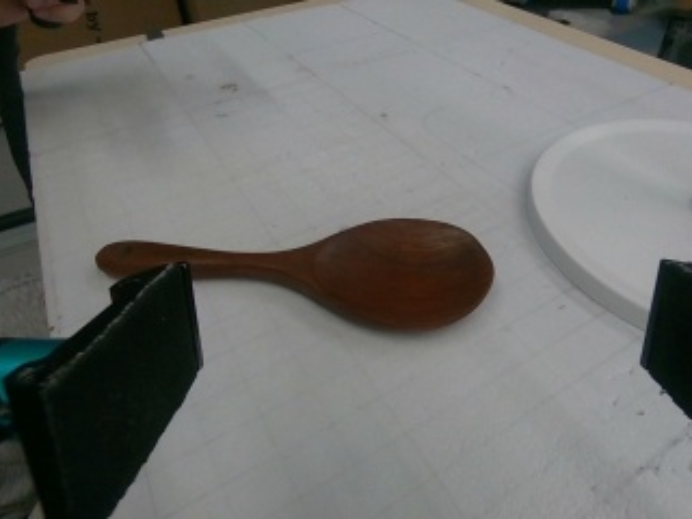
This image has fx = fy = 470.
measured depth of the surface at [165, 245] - 26.9cm
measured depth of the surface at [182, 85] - 44.9cm
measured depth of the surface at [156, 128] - 39.0cm
